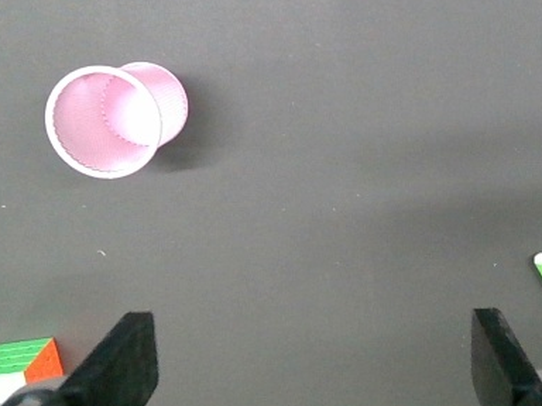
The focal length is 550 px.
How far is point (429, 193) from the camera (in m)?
0.549
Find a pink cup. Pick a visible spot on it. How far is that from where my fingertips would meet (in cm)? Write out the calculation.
Where the fingertips would meet: at (315, 346), depth ~ 16.4 cm
Pink cup: at (109, 116), depth ~ 50.7 cm
Forward = object depth - fingertip depth = 50.7 - 16.4 = 34.3 cm
Right of the fingertips ~ -21.4 cm
Down from the fingertips ~ -8.4 cm
Distance = sqrt(forward**2 + right**2 + down**2) = sqrt(34.3**2 + (-21.4)**2 + (-8.4)**2) = 41.3 cm
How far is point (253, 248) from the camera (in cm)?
55.7
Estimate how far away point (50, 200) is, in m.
0.542
